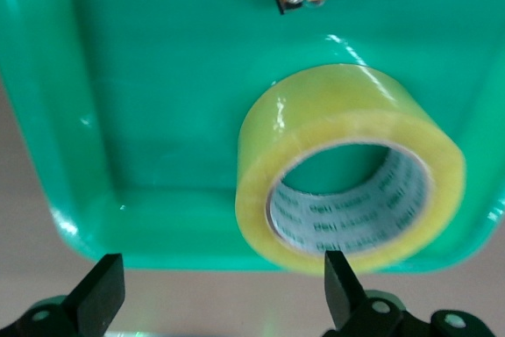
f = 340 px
Which way should the camera pan to bring the tape to the centre of the view, right or left?
right
Sweeping your eyes across from the right edge, would the tape be seen after or before the midpoint?
before
